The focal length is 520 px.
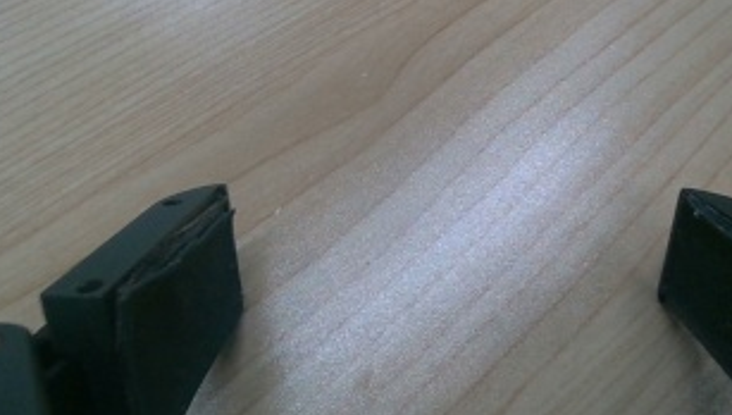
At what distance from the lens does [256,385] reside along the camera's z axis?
9.6 centimetres

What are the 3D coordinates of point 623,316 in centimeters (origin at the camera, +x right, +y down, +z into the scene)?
(5.1, 2.1, 9.7)

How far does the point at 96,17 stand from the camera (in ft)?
0.456

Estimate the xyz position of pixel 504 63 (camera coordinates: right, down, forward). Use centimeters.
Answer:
(3.4, -3.5, 12.6)

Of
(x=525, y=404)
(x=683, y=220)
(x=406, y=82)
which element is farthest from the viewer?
(x=406, y=82)

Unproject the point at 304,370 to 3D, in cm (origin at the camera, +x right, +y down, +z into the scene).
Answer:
(-1.1, 3.1, 9.7)

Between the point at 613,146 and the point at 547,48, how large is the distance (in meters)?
0.031

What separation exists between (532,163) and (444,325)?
0.042 meters

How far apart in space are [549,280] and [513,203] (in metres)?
0.018

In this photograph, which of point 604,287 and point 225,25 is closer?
point 604,287

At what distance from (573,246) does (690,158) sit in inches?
1.45

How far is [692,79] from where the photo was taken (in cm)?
12.0

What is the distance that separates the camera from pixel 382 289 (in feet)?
0.337

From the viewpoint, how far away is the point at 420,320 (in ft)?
0.327

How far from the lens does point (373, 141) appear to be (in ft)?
0.387

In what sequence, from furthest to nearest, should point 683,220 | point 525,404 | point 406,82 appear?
point 406,82
point 525,404
point 683,220

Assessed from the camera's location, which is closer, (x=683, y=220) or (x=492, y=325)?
(x=683, y=220)

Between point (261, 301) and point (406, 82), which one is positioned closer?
point (261, 301)

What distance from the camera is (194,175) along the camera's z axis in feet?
0.384

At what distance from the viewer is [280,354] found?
0.099 meters

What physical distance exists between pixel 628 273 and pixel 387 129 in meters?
0.060

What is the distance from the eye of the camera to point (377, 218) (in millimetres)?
110

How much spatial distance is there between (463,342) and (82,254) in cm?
7.9
